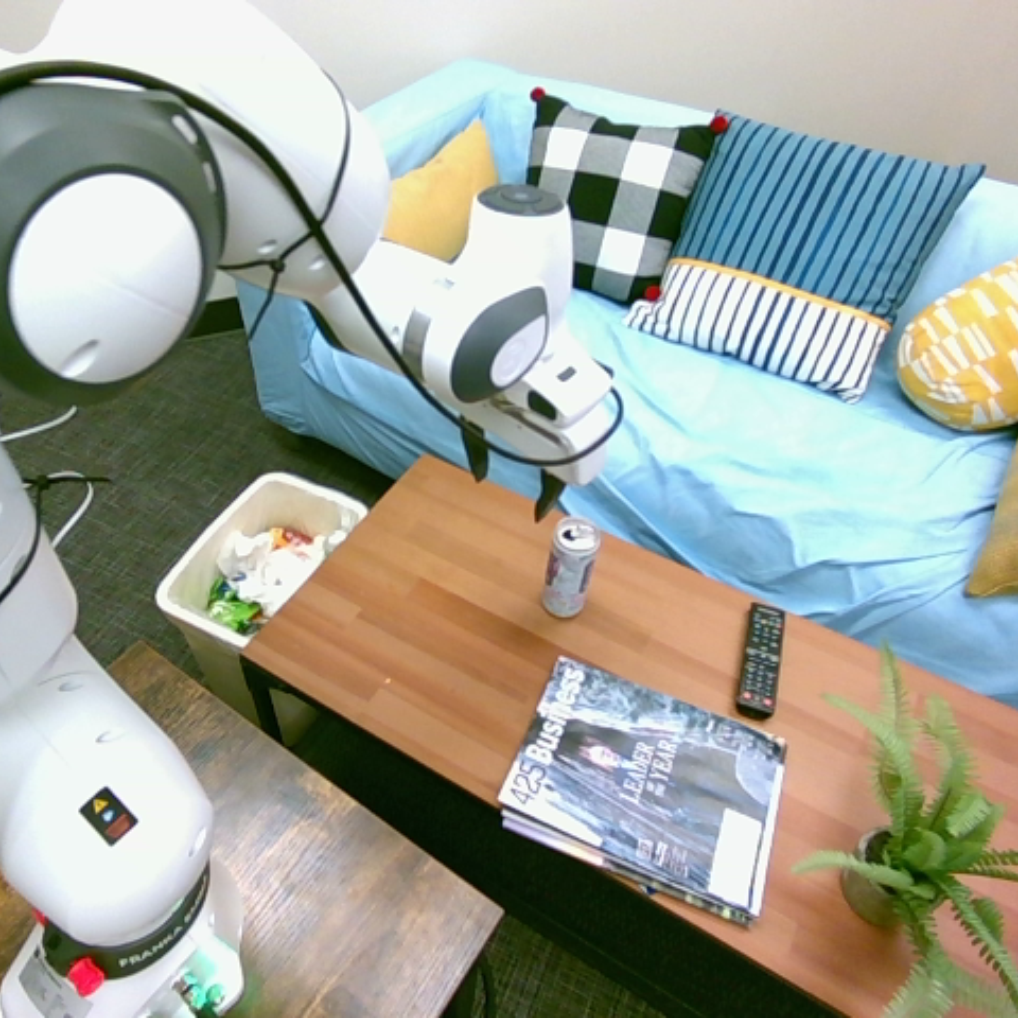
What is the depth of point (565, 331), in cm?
71.9
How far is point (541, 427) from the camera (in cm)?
77.2
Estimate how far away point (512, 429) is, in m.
0.807
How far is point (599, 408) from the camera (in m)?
0.739
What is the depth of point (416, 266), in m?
0.646
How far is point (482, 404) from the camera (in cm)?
82.2
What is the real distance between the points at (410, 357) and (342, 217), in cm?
23.1
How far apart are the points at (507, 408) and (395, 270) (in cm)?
20.3
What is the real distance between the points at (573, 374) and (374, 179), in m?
0.344
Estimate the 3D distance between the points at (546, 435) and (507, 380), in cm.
13.7
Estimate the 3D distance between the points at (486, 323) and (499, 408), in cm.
20.2
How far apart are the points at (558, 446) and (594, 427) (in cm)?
4.2
